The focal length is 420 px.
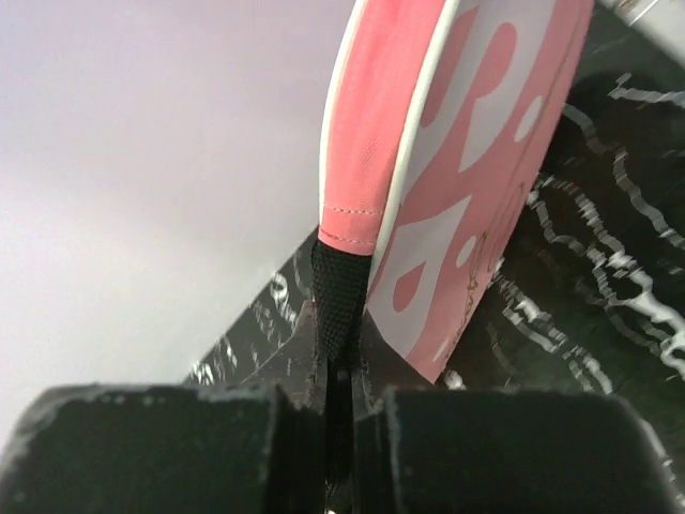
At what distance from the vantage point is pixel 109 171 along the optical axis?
26.6 cm

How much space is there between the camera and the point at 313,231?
1.440 feet

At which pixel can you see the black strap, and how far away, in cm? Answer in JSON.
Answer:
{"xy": [337, 281], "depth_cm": 10.5}

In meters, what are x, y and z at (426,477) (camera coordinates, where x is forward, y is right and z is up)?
(0.037, 0.007, -0.019)

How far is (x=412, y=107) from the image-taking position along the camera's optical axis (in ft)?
0.31

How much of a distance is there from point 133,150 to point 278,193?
0.12 m

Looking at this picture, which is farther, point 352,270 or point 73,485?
point 352,270

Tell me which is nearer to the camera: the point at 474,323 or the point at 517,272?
the point at 517,272

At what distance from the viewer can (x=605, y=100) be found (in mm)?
264

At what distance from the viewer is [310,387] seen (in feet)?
0.26

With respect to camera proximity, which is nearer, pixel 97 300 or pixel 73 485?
pixel 73 485

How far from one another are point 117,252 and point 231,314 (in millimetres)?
207

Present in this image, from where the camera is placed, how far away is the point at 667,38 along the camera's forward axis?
0.24m

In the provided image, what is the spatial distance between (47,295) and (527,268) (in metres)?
0.37

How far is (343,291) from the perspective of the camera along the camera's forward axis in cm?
10.5

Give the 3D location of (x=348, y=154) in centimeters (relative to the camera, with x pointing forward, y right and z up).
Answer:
(10.0, 0.0, 2.5)

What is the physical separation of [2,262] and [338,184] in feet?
0.99

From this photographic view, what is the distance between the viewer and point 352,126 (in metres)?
0.10
